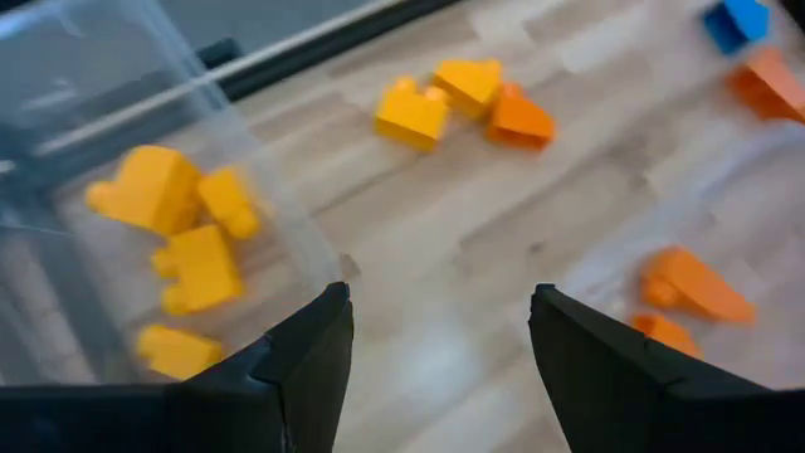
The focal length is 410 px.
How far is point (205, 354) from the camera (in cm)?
31.7
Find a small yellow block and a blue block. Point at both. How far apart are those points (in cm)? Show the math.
Small yellow block: at (180, 352), depth ≈ 31.6 cm
Blue block: at (725, 27), depth ≈ 48.6 cm
Offset across the image ≈ 65.7 cm
Depth offset = 48.6 - 31.6 = 17.0 cm
Distance = sqrt(offset across the image^2 + depth offset^2) = sqrt(65.7^2 + 17.0^2) = 67.9 cm
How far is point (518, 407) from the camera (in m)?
0.372
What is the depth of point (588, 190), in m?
0.430
